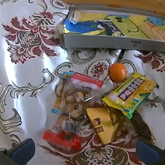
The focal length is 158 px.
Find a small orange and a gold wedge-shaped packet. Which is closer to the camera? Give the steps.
Small orange: pixel (117, 72), depth: about 28.4 cm
Gold wedge-shaped packet: pixel (102, 125), depth: about 23.6 cm
Depths: 23.6 < 28.4
Answer: gold wedge-shaped packet
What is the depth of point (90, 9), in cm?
49.6
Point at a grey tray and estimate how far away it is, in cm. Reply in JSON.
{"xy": [127, 44], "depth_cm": 34.2}
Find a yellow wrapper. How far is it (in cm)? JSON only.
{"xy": [131, 94], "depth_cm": 26.1}
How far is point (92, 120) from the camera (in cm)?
24.2
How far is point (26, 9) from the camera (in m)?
0.366
